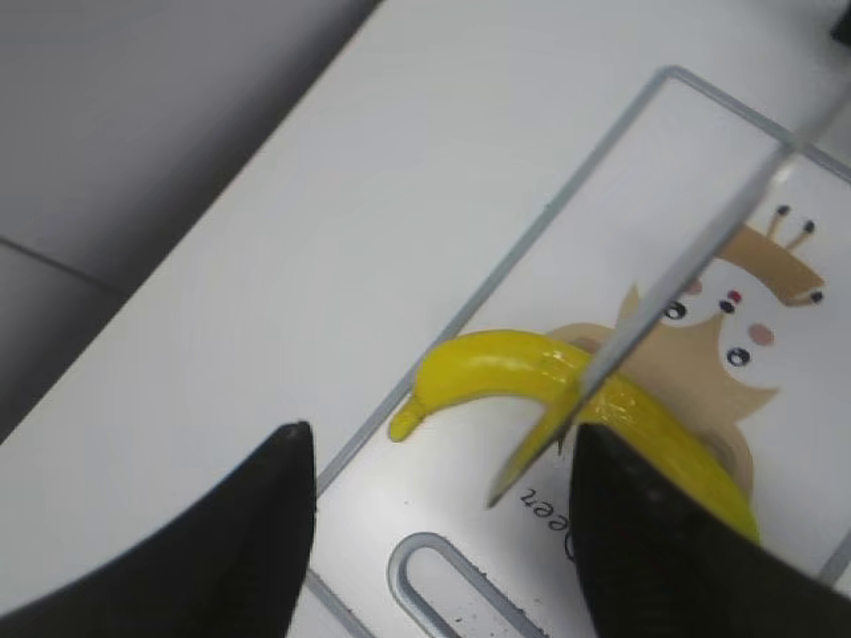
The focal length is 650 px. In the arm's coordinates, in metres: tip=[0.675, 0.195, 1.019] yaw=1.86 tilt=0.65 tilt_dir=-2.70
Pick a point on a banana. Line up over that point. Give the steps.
Banana: pixel (495, 362)
Going straight down, the gripper lands at: (484, 483)
Offset right in the picture ≈ 0.008 m
Offset up in the picture ≈ 0.060 m
Picture right, in the arm's axes = (cos(yaw), sin(yaw)) = (cos(1.86), sin(1.86)) = (-0.285, 0.958)
Picture up, in the arm's axes = (-sin(yaw), cos(yaw)) = (-0.958, -0.285)
Move = offset right × picture right + offset up × picture up = 0.008 × (-0.285, 0.958) + 0.060 × (-0.958, -0.285) = (-0.060, -0.009) m
Target = tip + move = (0.675, 0.195) + (-0.060, -0.009) = (0.615, 0.186) m
Distance to move = √((-0.060)² + (-0.009)²) = 0.061 m
Lined up to begin with (within 0.02 m)? 0.061 ≥ 0.02, so no
